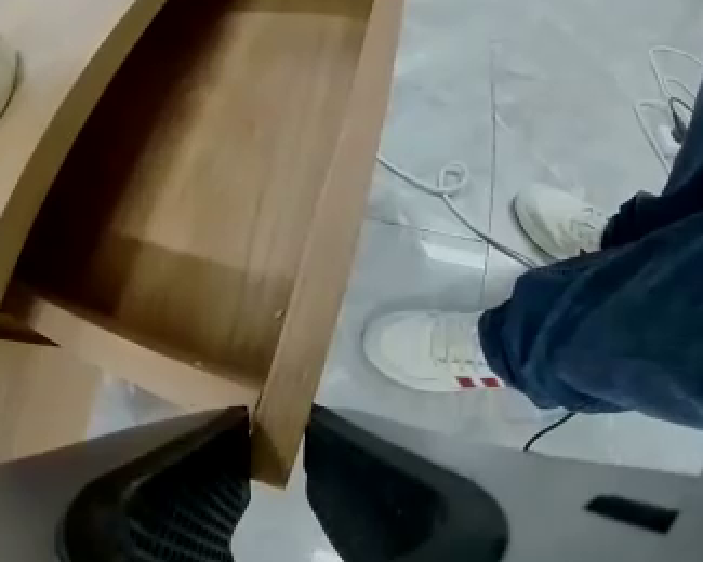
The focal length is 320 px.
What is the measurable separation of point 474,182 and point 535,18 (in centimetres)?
59.0

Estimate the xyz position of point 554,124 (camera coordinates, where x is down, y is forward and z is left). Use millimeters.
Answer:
(-313, 614, -440)

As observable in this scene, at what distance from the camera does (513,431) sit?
49.9 cm

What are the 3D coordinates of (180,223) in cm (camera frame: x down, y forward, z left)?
(-3.3, 16.7, 9.7)

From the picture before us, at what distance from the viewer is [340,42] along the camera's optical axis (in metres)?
0.203

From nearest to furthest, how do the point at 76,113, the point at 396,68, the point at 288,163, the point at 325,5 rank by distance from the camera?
1. the point at 76,113
2. the point at 288,163
3. the point at 325,5
4. the point at 396,68

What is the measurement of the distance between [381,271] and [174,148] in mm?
410

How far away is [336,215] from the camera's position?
4.48 inches

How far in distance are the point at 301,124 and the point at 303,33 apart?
9.1 cm

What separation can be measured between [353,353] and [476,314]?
7.81 inches

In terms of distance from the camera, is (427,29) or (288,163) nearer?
(288,163)

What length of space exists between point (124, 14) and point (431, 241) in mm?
528

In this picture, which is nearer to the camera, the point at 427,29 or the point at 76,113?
the point at 76,113

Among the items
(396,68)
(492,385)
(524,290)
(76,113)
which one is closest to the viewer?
(76,113)

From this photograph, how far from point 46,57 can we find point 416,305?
54.4 centimetres

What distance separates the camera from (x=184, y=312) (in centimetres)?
15.7

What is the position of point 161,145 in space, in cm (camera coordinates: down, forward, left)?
(-10.0, 20.0, 13.8)

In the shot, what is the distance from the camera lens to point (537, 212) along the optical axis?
52.9cm

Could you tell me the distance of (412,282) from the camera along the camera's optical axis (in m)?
0.555

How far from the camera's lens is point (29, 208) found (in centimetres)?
9.7

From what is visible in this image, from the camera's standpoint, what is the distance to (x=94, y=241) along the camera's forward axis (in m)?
0.173

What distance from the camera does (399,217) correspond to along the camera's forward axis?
1.904 feet

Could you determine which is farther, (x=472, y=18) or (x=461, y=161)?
(x=472, y=18)
